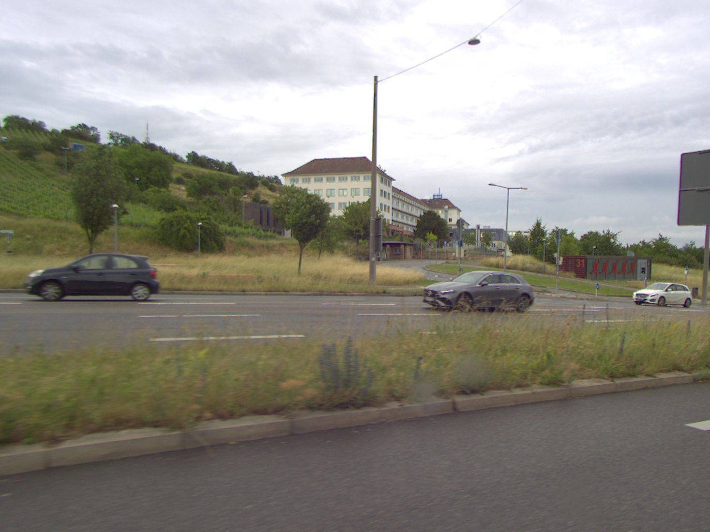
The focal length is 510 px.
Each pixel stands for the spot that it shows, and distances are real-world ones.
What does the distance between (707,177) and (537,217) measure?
227 ft

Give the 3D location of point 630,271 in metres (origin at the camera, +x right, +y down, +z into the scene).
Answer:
(35.51, 0.78, 64.05)

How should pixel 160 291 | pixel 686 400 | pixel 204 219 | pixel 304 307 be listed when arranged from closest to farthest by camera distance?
pixel 686 400
pixel 304 307
pixel 160 291
pixel 204 219

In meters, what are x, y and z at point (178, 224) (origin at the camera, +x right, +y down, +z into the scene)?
(-18.99, -4.19, 56.10)

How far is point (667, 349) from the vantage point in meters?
8.78

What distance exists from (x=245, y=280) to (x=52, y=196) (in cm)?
7051

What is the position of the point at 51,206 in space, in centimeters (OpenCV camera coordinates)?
(-4150, -781, 7231)

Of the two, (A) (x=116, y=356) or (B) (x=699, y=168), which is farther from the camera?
(B) (x=699, y=168)

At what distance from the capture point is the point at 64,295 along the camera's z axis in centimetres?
1718

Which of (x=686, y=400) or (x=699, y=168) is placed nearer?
(x=686, y=400)

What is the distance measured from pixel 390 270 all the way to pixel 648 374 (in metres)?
31.2

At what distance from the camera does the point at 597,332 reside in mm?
10590

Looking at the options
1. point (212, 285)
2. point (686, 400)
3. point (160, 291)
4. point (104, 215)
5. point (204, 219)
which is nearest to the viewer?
point (686, 400)

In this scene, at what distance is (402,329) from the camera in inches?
352

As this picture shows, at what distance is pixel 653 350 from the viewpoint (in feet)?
27.1

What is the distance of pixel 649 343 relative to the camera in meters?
8.22

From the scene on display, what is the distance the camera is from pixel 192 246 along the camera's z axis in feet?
187

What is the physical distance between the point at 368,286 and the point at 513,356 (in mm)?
19475

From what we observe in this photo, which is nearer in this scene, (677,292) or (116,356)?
(116,356)

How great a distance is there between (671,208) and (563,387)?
877cm

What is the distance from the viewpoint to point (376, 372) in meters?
5.84

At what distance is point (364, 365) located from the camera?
6.23 meters

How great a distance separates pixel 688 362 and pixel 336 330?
6122 millimetres
